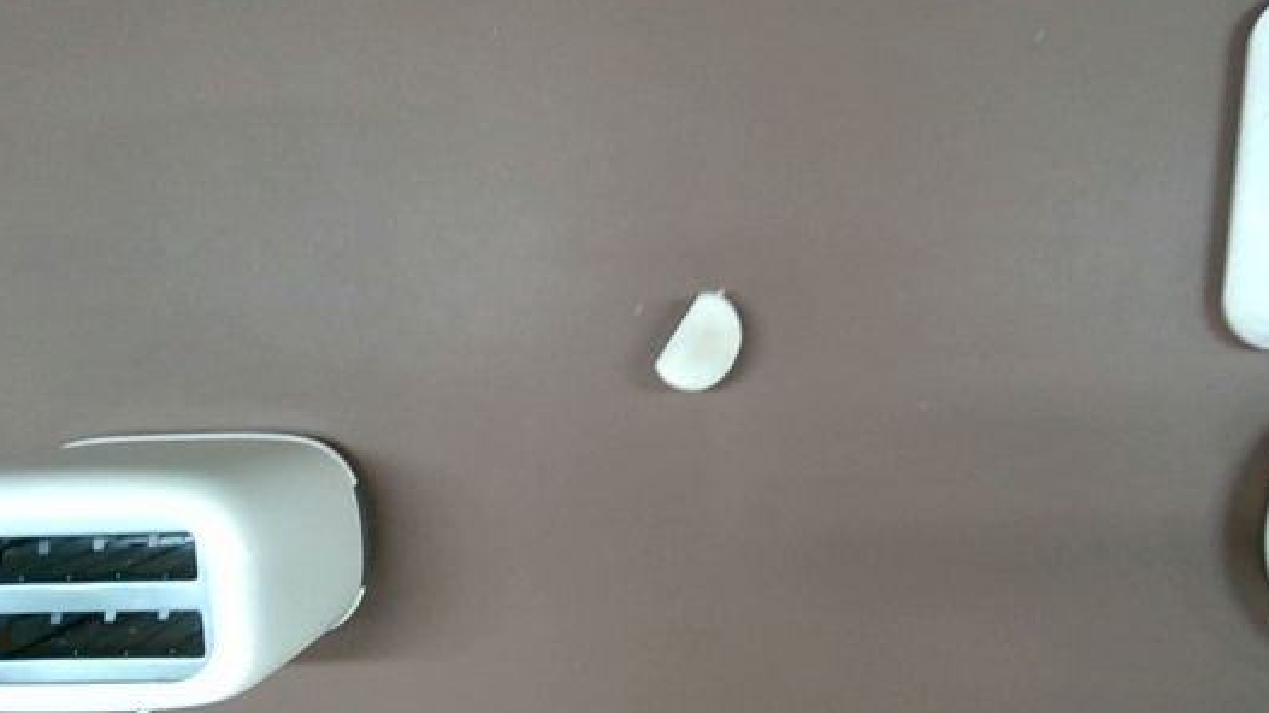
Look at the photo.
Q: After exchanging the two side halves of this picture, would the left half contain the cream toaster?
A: No.
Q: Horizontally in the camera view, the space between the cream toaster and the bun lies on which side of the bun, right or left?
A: Left.
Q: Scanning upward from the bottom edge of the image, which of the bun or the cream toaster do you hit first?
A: The cream toaster.
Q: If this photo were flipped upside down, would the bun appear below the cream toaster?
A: Yes.
